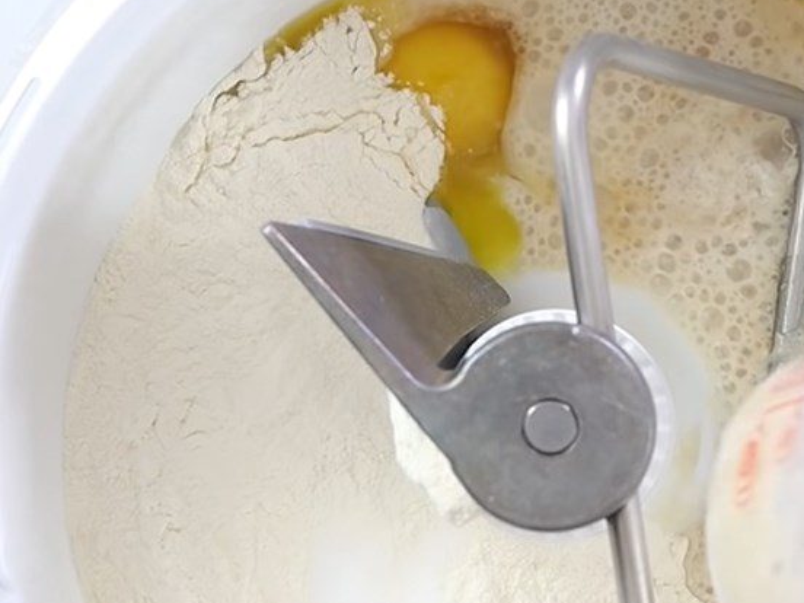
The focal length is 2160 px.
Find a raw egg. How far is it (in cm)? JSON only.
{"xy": [469, 125], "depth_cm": 58.8}
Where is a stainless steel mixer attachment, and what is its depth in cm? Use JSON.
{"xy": [555, 414], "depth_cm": 50.7}
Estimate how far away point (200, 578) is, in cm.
57.6
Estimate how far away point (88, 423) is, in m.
0.573
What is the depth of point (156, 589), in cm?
57.6
